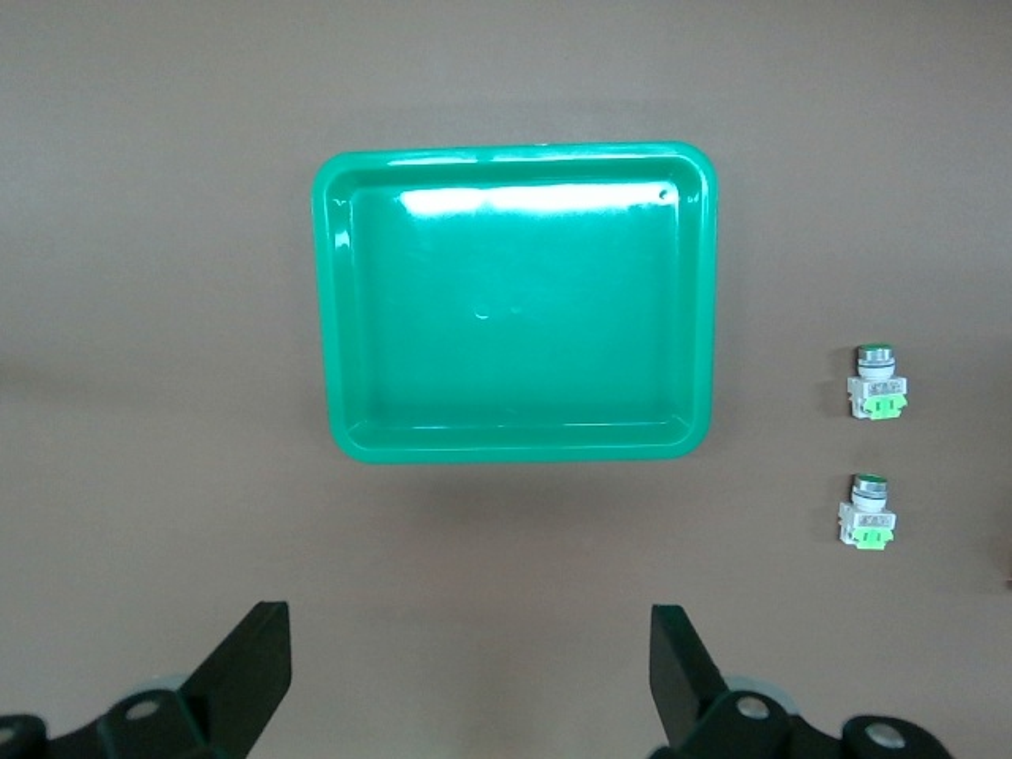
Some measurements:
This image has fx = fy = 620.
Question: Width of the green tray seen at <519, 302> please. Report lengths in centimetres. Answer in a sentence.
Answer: The span of the green tray seen at <519, 302> from edge to edge is 33.1 centimetres.

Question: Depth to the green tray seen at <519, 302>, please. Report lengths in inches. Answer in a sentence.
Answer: From where the picture was taken, the green tray seen at <519, 302> is about 21.3 inches away.

